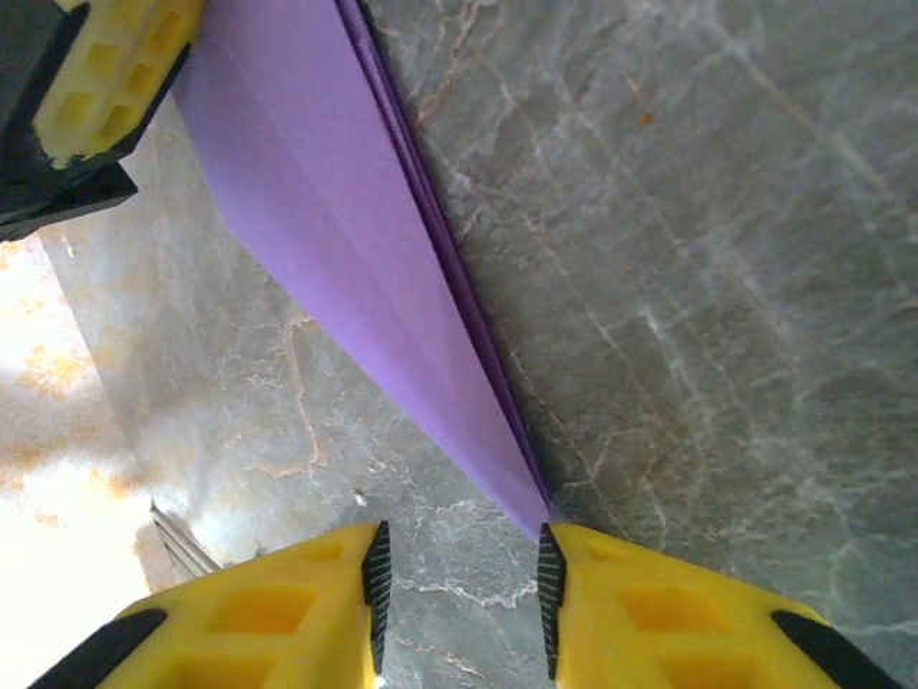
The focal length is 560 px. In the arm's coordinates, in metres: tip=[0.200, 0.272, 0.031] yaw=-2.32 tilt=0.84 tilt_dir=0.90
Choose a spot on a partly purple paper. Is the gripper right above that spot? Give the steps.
Partly purple paper: pixel (291, 111)
Where the gripper would land: (529, 505)
Offset right in the picture ~ -0.068 m
Offset up in the picture ~ 0.061 m
Picture right, in the arm's axes = (cos(yaw), sin(yaw)) = (cos(-2.32), sin(-2.32)) = (-0.681, -0.732)
Picture up, in the arm's axes = (-sin(yaw), cos(yaw)) = (0.732, -0.681)
Move = offset right * picture right + offset up * picture up = -0.068 * (-0.681, -0.732) + 0.061 * (0.732, -0.681) = (0.091, 0.008) m
Target = tip + move = (0.200, 0.272) + (0.091, 0.008) = (0.291, 0.280) m
Length of the move = sqrt(0.091**2 + 0.008**2) = 0.091 m
Lined up (within 0.02 m)? 0.091 >= 0.02, so no
